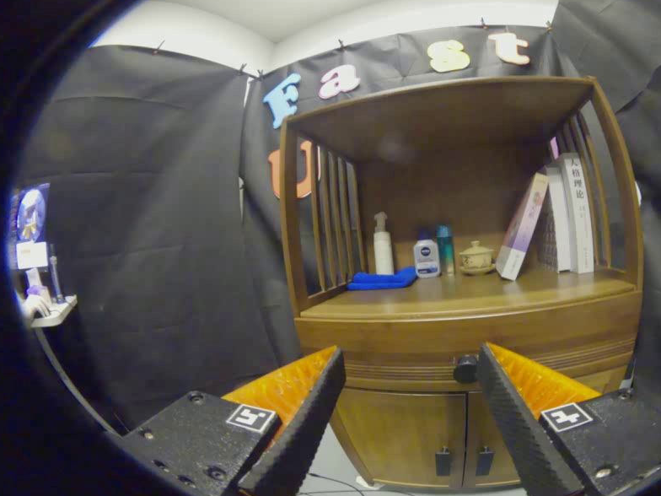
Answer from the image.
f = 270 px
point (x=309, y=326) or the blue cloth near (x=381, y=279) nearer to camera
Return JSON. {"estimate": "point (x=309, y=326)"}
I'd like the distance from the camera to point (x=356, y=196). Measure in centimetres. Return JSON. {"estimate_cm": 71.7}
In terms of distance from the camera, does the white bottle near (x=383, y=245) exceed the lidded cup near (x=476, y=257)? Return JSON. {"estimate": true}
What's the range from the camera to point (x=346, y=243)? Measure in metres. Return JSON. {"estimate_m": 0.654}
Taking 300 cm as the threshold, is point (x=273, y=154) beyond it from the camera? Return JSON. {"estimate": false}
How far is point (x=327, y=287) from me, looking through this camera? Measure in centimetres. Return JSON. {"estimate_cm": 54.1}
